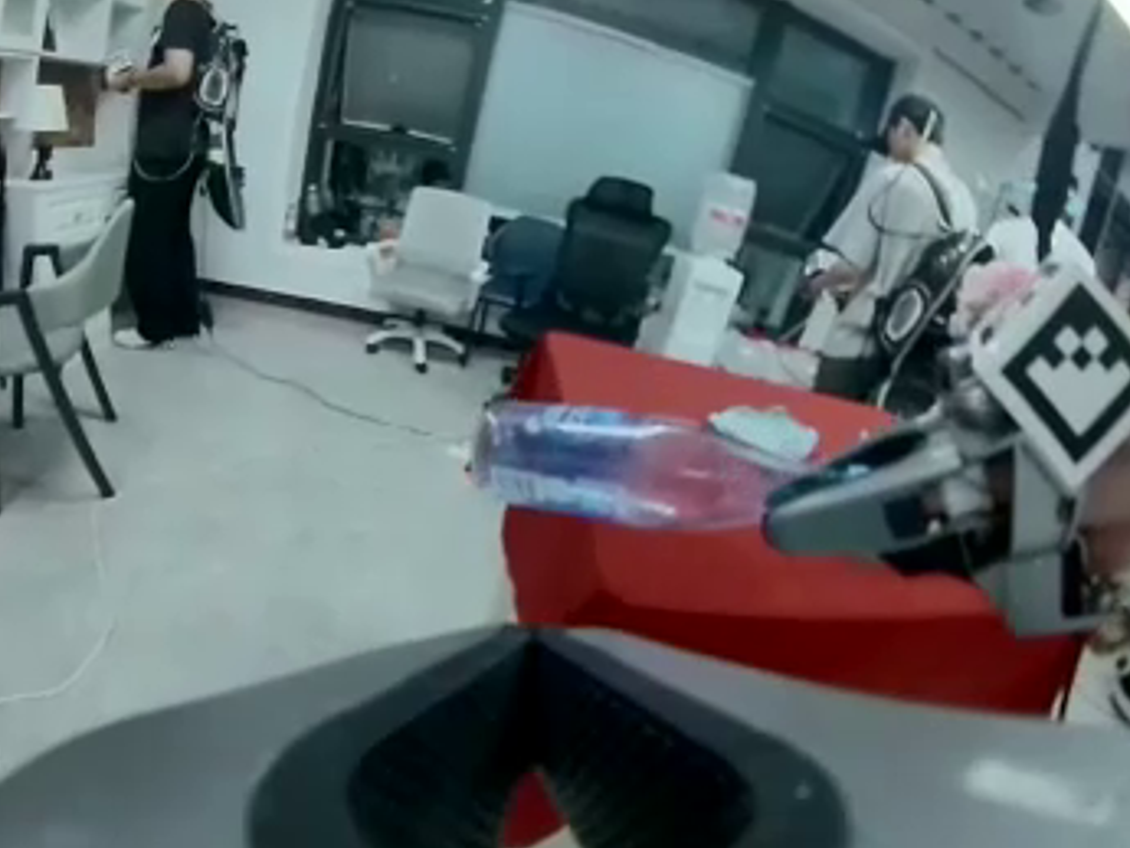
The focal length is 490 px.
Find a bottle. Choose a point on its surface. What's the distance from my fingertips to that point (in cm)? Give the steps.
Where the fingertips would meet: pixel (557, 614), depth ~ 11.0 cm
Bottle: pixel (578, 460), depth ~ 26.9 cm
Forward = object depth - fingertip depth = 26.9 - 11.0 = 15.9 cm
Right of the fingertips ~ 2.2 cm
Down from the fingertips ~ -1.3 cm
Straight-line distance = sqrt(forward**2 + right**2 + down**2) = sqrt(15.9**2 + 2.2**2 + (-1.3)**2) = 16.1 cm
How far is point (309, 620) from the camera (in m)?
1.060
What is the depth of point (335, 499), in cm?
146.4
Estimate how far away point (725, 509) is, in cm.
24.4
